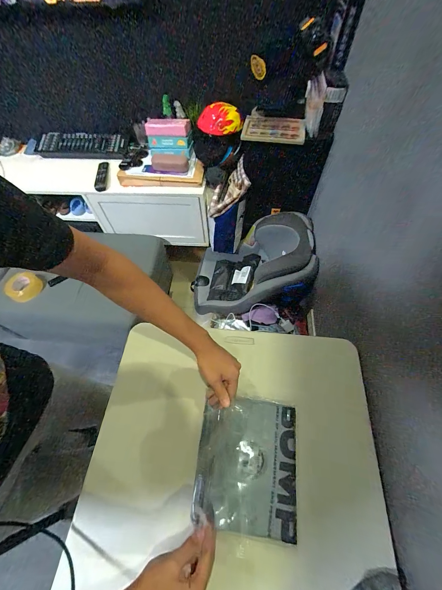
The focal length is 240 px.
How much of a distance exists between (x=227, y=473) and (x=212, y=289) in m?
0.937

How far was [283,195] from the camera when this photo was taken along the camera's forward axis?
114.0cm

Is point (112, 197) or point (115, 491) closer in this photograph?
point (115, 491)

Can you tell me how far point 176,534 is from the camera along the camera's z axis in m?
0.449

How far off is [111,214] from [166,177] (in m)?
0.351

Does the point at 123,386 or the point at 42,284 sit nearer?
the point at 123,386

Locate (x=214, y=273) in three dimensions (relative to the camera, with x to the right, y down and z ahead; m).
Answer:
(-0.034, -0.119, 1.350)

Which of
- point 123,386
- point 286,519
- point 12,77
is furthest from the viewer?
point 12,77

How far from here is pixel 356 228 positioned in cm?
109.1

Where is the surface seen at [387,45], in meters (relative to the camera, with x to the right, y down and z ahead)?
(0.486, -0.728, 0.705)

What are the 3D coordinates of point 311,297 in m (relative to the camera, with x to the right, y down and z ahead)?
(0.382, 0.010, 1.026)

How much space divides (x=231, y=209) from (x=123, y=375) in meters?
0.917

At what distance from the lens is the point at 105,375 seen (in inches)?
46.09

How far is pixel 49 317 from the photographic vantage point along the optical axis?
44.27 inches

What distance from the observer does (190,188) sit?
108.8cm

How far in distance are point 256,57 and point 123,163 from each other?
2.190 ft

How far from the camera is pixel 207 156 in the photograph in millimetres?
1092

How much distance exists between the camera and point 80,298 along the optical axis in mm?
1165

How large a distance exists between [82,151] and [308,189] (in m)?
1.150

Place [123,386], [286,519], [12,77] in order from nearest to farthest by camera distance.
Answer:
[286,519], [123,386], [12,77]

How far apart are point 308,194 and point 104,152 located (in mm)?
1026

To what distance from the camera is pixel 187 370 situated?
589mm

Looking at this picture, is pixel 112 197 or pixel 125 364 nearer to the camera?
pixel 125 364
